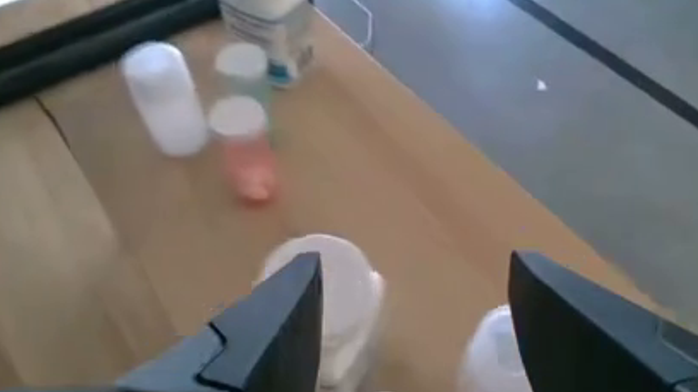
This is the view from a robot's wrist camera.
The point at (522, 55) appears at a camera distance of one hundred ninety centimetres.
The point at (363, 69) lies at roughly thirty-eight centimetres from the camera.
The point at (195, 358) appears at a camera distance of seven centimetres.
Measured in 3D, the distance from the point at (156, 19) to the point at (19, 163) is twenty-two centimetres.
Looking through the camera, the point at (447, 267) is about twenty-nine centimetres away.
Comparing the point at (146, 110) with the point at (19, 163), the nearer to the camera is the point at (146, 110).
The depth of the point at (156, 19) is sixty-four centimetres.
